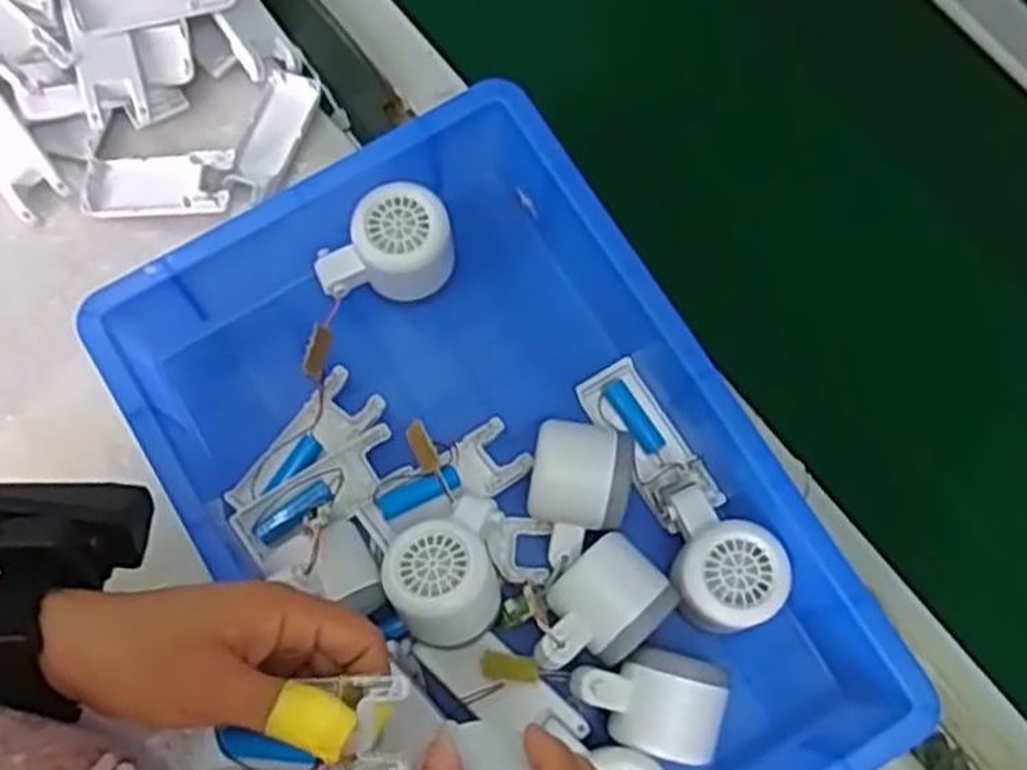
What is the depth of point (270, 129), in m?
0.60
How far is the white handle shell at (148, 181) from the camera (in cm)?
59.2
